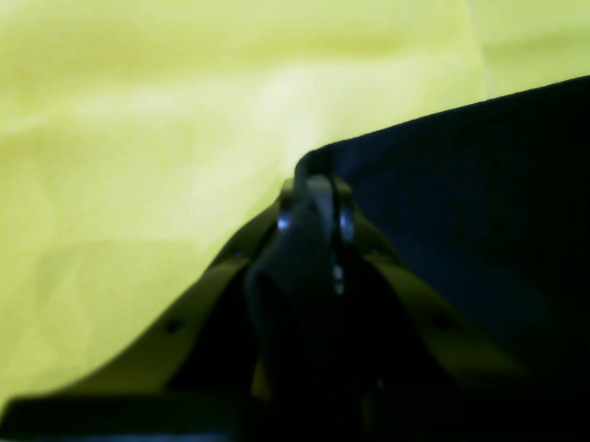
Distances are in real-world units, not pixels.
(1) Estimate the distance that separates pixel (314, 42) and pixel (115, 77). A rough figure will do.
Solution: Around 8 cm.
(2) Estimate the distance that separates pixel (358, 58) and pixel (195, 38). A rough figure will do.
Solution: Around 7 cm.
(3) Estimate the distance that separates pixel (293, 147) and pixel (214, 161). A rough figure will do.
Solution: Around 3 cm.
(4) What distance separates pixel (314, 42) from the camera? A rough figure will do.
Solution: Around 14 cm.
